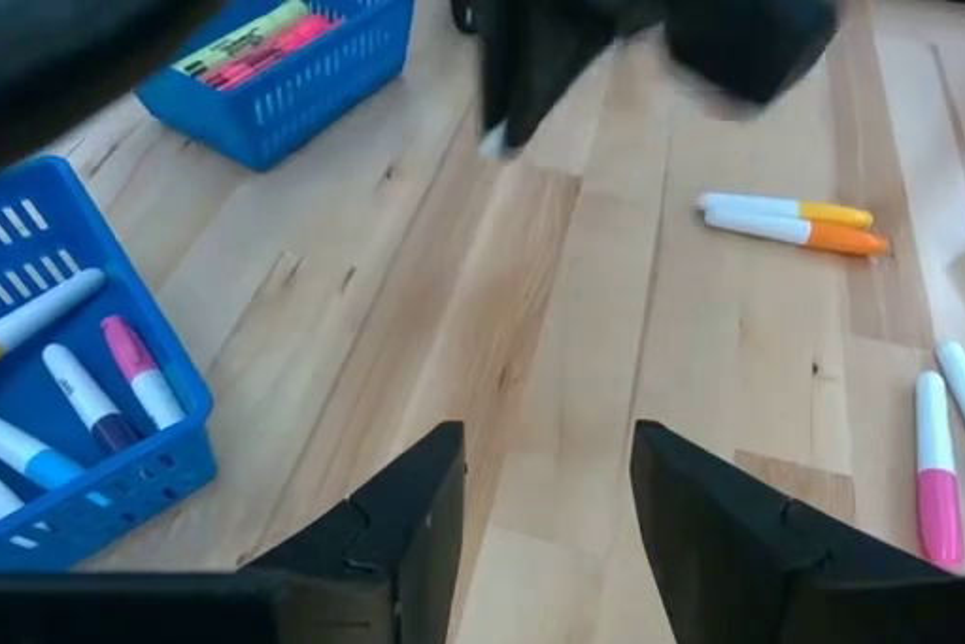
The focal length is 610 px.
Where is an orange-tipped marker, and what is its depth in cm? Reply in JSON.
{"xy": [818, 235], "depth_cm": 30.3}
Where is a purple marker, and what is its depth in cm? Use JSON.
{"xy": [101, 416], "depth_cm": 22.6}
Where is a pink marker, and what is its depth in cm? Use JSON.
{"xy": [939, 508], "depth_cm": 22.2}
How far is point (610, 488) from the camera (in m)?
0.232
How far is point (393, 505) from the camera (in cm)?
7.3
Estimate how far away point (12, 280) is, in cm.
25.6
